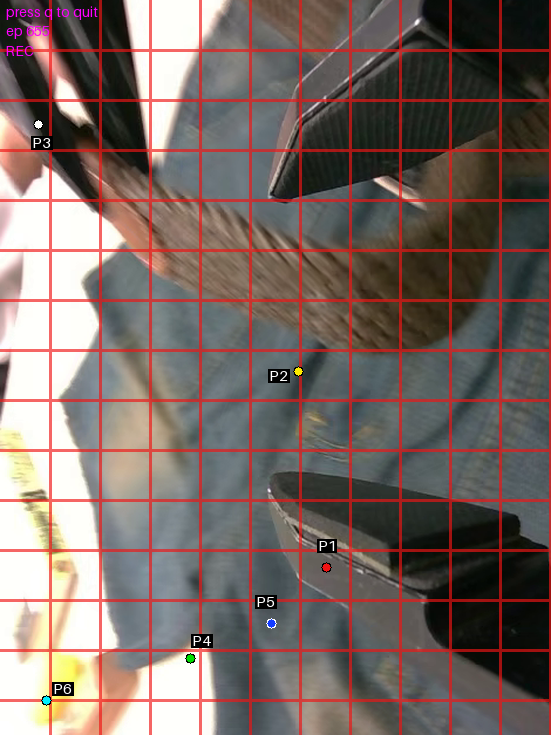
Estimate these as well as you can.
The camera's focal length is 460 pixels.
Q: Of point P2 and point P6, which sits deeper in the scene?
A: point P6
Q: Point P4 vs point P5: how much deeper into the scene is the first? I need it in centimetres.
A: 9.1
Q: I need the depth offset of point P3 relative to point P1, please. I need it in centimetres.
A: 3.6
